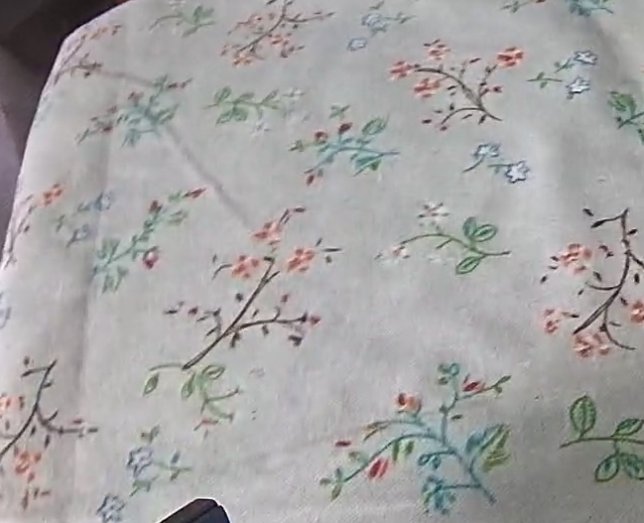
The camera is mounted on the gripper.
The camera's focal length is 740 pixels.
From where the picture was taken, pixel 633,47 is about 27.1 centimeters away.
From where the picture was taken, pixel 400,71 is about 29.9 centimeters away.
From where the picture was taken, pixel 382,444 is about 19.6 centimeters away.
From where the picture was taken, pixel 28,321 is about 26.9 centimeters away.
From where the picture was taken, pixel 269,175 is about 28.2 centimeters away.
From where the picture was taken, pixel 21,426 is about 23.8 centimeters away.
